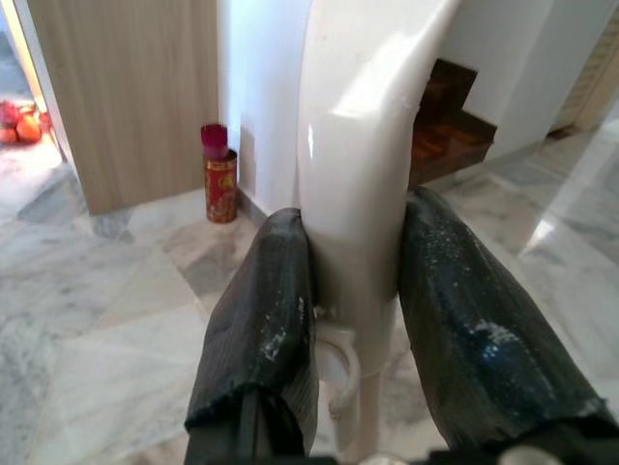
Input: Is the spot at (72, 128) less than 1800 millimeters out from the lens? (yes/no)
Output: Yes.
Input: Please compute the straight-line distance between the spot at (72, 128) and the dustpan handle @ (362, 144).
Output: The spot at (72, 128) and the dustpan handle @ (362, 144) sit about 1199 millimeters from each other.
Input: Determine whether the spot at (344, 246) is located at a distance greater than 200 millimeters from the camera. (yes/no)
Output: No.
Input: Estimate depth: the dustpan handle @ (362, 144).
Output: The dustpan handle @ (362, 144) has a depth from the camera of 67 millimeters.
